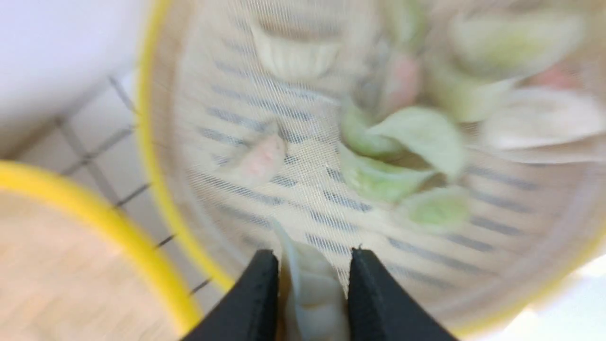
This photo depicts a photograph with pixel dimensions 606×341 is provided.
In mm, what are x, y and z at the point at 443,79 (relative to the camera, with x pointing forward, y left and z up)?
(240, -77, 54)

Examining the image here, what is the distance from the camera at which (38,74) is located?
0.853 feet

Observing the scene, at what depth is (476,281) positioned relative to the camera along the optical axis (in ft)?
0.762

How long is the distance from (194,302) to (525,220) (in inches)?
7.20

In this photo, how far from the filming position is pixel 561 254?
22.1 cm

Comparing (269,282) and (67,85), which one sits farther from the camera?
(67,85)

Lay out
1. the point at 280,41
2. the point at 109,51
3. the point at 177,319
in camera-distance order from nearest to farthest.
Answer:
1. the point at 177,319
2. the point at 280,41
3. the point at 109,51

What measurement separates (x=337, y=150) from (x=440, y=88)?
6.6 cm

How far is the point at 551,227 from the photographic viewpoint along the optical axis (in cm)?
23.1

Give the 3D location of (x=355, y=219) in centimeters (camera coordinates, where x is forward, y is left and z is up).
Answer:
(24.6, -2.9, -2.5)

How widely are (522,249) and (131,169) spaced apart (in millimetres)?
248

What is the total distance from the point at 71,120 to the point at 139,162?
0.059 meters

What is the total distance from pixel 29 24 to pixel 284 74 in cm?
13.5

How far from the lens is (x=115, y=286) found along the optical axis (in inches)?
9.31

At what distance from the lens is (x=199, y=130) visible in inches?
9.49

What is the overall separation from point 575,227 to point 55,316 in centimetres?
30.3

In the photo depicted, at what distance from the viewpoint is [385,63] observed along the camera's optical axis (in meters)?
0.242

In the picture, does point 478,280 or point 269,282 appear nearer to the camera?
point 269,282

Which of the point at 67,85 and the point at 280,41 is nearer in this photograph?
the point at 280,41

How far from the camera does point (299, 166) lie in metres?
0.250

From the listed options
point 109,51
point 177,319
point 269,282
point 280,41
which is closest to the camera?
point 269,282

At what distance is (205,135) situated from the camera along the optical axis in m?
0.242

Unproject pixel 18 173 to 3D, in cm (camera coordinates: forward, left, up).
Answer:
(21.6, 14.4, 0.1)
